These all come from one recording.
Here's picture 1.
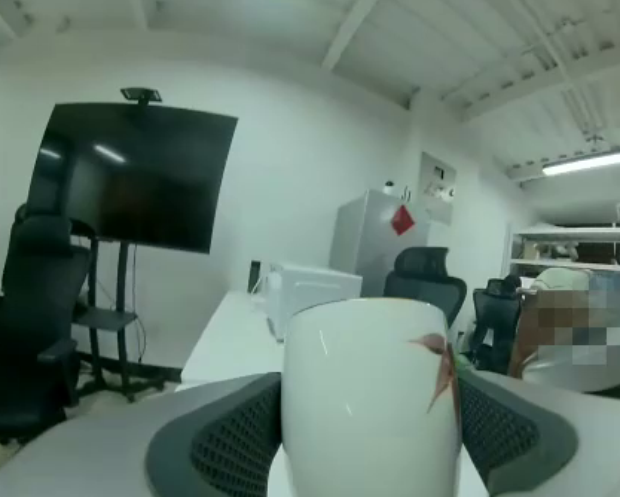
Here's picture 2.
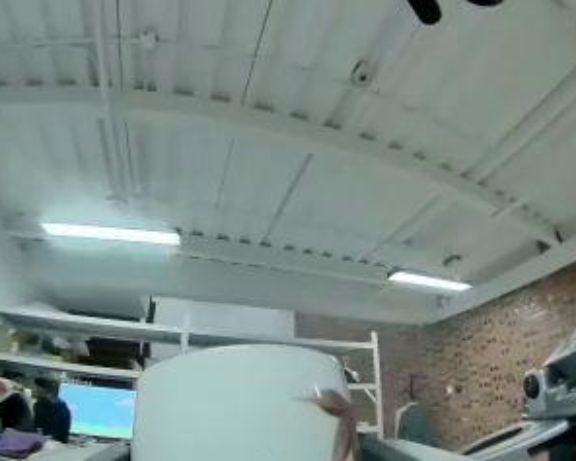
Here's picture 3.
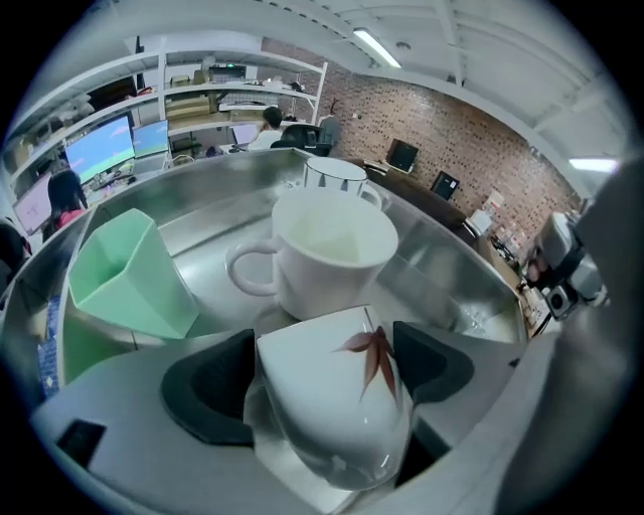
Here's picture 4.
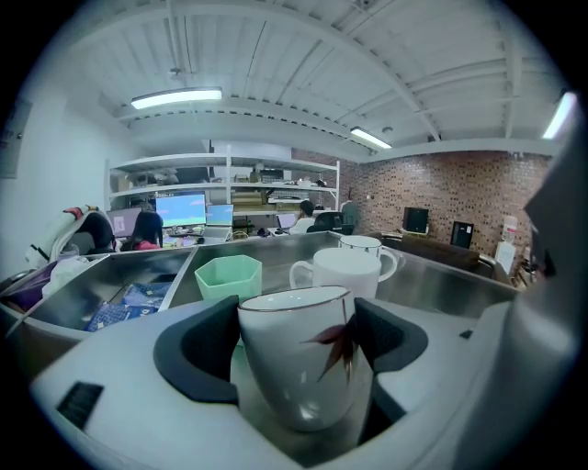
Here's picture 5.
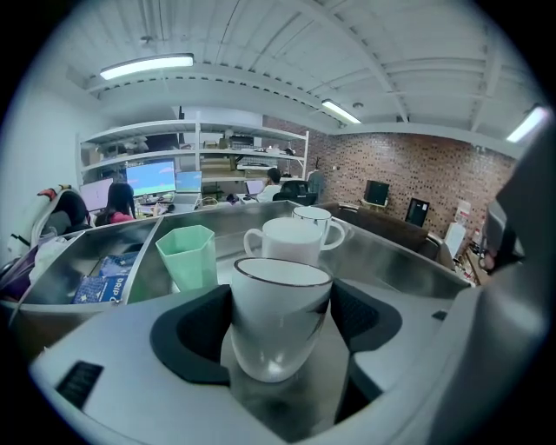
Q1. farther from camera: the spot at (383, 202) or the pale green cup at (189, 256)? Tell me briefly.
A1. The spot at (383, 202), by depth.

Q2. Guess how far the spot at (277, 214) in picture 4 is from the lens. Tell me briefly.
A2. That's 2.01 metres.

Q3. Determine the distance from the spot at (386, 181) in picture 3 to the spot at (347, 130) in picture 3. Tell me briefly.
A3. They're about 4.17 metres apart.

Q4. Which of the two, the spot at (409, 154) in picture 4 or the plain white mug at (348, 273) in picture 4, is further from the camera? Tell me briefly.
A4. My answer is the spot at (409, 154) in picture 4.

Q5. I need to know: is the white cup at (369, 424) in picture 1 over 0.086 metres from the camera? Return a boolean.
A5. false

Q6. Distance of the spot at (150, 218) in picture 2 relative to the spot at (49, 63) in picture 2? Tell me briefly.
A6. I'd say 1.60 metres.

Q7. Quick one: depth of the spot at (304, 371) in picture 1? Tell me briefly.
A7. Roughly 0.07 metres.

